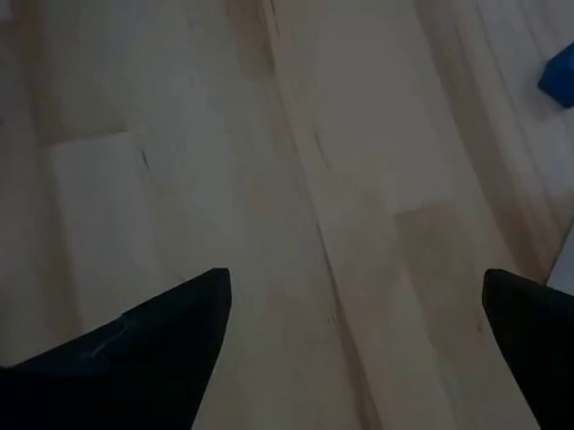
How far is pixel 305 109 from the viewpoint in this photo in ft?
0.800

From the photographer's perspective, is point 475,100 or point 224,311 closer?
point 224,311

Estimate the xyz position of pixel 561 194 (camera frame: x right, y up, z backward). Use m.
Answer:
(0.193, 0.015, -0.254)

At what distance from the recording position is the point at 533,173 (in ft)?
0.833

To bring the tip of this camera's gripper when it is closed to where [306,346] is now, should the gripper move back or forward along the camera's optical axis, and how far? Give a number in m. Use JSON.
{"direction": "forward", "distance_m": 0.109}

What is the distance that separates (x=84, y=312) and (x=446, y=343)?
202 millimetres

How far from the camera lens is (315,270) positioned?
0.738 feet

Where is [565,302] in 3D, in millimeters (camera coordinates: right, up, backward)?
(59, -19, -76)

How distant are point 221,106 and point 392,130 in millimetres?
109

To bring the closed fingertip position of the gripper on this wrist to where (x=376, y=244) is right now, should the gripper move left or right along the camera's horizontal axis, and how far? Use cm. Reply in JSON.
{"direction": "right", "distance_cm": 3.3}

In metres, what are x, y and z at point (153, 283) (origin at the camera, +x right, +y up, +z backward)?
(-0.071, -0.037, -0.214)

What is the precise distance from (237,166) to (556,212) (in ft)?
0.712

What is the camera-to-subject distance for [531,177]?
25.3 cm

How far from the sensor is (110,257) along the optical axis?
0.705ft

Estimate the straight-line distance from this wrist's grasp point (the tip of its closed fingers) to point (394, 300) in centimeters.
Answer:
13.0

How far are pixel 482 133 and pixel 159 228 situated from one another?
21.7cm

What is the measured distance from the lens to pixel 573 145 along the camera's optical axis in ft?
0.861

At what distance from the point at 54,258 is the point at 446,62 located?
0.887 ft

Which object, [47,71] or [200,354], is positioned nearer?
[200,354]

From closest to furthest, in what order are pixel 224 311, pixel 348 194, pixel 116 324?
pixel 116 324, pixel 224 311, pixel 348 194

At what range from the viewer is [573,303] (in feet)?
0.247

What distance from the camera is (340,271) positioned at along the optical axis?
0.743ft

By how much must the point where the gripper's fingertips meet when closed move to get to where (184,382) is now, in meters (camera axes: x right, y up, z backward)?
(-0.042, -0.016, 0.025)

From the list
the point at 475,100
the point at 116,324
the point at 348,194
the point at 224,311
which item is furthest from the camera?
the point at 475,100

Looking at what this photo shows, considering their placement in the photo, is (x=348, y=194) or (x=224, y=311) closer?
(x=224, y=311)

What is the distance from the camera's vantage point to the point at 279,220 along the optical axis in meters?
0.228

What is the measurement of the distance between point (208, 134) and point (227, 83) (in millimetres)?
35
